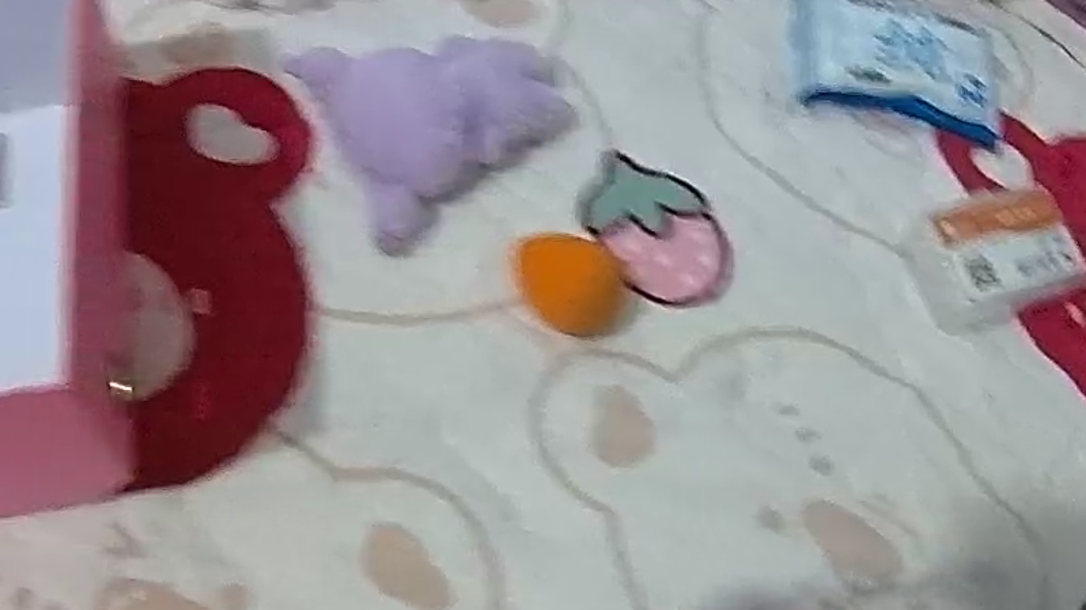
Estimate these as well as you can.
In a mirror-image copy of the picture, is the orange sponge farther left than the blue wipes pack? Answer: No
A curtain drawn sideways across the camera's view hides the orange sponge sooner than the blue wipes pack. Was it drawn from the left or right? Answer: Left
